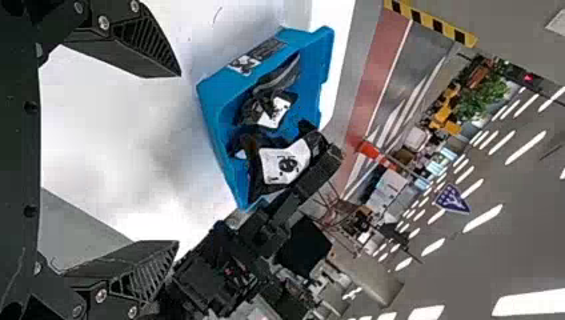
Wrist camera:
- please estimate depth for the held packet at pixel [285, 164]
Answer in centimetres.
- Somewhere near 36.0 cm.
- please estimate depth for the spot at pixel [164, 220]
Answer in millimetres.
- Somewhere near 534 mm.
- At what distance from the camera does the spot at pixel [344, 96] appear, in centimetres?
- Its depth is about 312.2 cm.
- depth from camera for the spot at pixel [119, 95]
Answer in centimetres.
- About 31.5 cm.
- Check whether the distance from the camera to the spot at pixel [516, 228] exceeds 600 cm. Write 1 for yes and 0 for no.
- 0
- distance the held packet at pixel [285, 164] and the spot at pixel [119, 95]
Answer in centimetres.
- Estimated: 20.4 cm.
